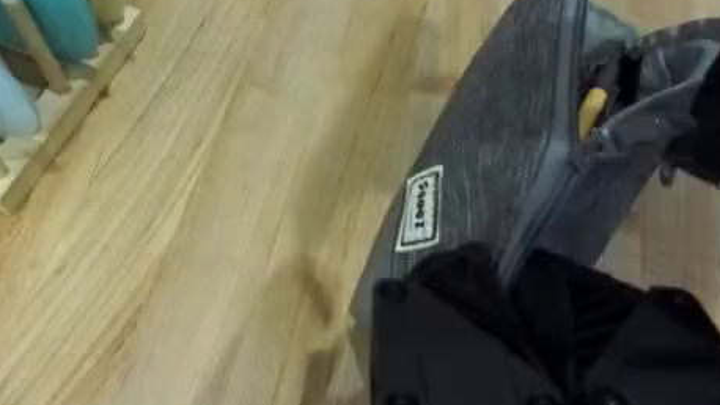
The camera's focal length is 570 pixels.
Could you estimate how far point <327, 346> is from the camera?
9.8 in
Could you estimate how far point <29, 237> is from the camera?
10.0 in
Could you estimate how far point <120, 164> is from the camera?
10.9 in
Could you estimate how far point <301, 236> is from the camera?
10.7 in
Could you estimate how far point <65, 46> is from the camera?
10.1 in
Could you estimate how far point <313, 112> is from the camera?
12.2 in
